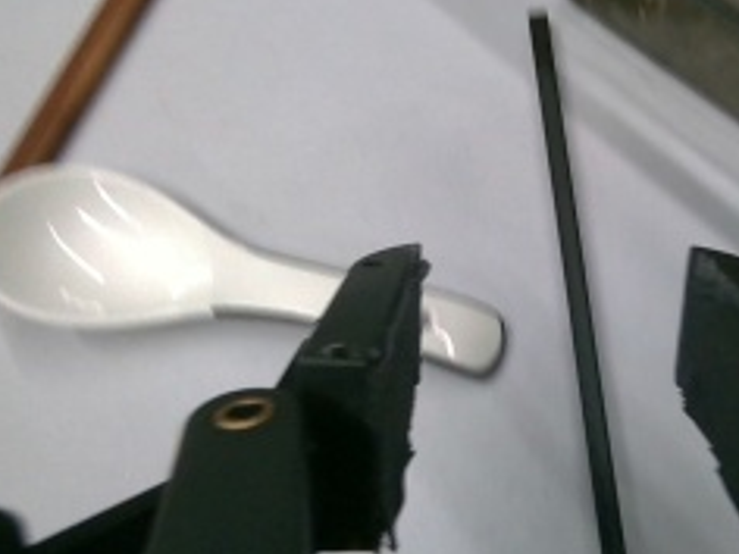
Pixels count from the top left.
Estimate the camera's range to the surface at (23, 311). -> 18.0 centimeters
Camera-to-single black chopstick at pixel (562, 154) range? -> 17.9 centimeters
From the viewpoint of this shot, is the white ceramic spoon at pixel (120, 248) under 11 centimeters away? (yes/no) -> no
